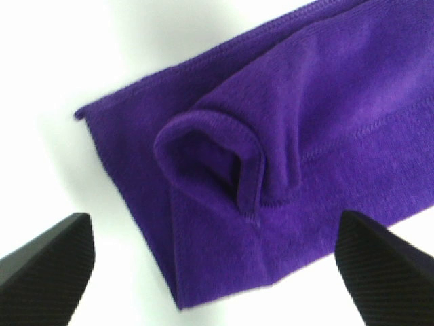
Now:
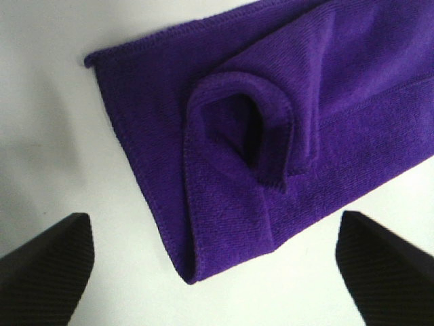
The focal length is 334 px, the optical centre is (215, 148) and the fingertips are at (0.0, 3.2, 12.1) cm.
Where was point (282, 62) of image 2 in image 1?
[245, 95]
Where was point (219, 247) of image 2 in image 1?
[202, 278]
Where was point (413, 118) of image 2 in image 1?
out of view
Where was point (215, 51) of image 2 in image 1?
[192, 91]
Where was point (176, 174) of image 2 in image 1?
[165, 207]
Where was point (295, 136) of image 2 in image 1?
[266, 167]
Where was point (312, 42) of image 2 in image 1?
[281, 70]
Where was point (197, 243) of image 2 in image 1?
[179, 273]
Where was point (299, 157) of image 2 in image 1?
[278, 187]
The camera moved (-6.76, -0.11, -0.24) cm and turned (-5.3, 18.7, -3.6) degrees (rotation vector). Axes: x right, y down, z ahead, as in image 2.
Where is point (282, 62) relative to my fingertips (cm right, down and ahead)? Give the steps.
Same point in image 1: (245, 95)
Lens distortion: small
Without the rotation = (245, 95) rotated by (5.3, -18.7, 3.6) degrees = (138, 59)
Parallax in x = 138 − 282 = -144 px
Pixels from centre = 138 − 215 = -77 px
Depth = (focal length × move right − pixels from centre × move ahead) ÷ parallax = (334 × (-6.76) − (-77) × (-0.24)) ÷ (-144) = (-2257.84 − 18.48) ÷ (-144) = -2276.32 ÷ (-144) = 15.8 cm
Right of the camera = (x − centre x) × depth ÷ focal length = (282 − 215) × 15.8 ÷ 334 = 3.2 cm
Down from the camera = (y − centre y) × depth ÷ focal length = (62 − 148) × 15.8 ÷ 334 = -4.1 cm
Offset = (right, down, depth) − fingertips = (3.2, -4.1, 15.8) − (0.0, 3.2, 12.1) = (3.2, -7.3, 3.7) cm
Would closing now pinch that exact spot? no
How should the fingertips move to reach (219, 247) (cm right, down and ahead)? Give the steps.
Same point in image 1: (202, 278)
Lens distortion: small
Without the rotation = (202, 278) rotated by (5.3, -18.7, 3.6) degrees = (82, 247)
Parallax in x = 82 − 219 = -137 px
Pixels from centre = 82 − 215 = -133 px
Depth = (focal length × move right − pixels from centre × move ahead) ÷ parallax = (334 × (-6.76) − (-133) × (-0.24)) ÷ (-137) = (-2257.84 − 31.92) ÷ (-137) = -2289.76 ÷ (-137) = 16.7 cm
Right of the camera = (x − centre x) × depth ÷ focal length = (219 − 215) × 16.7 ÷ 334 = 0.2 cm
Down from the camera = (y − centre y) × depth ÷ focal length = (247 − 148) × 16.7 ÷ 334 = 5.0 cm
Offset = (right, down, depth) − fingertips = (0.2, 5.0, 16.7) − (0.0, 3.2, 12.1) = (0.2, 1.8, 4.6) cm
Would closing now pinch that exact spot? no
